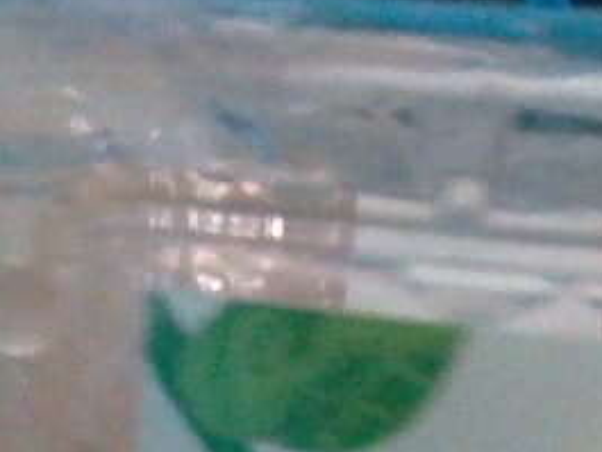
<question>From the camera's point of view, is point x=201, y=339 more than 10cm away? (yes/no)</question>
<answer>no</answer>
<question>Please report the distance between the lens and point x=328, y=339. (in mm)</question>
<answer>It's about 52mm away.</answer>
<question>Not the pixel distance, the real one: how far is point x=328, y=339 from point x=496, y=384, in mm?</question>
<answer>It comes to 10mm.</answer>
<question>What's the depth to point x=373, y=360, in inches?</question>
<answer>It's roughly 2.0in from the lens.</answer>
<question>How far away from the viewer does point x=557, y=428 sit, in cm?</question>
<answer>4.9cm, roughly.</answer>
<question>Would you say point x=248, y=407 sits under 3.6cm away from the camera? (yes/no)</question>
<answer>no</answer>
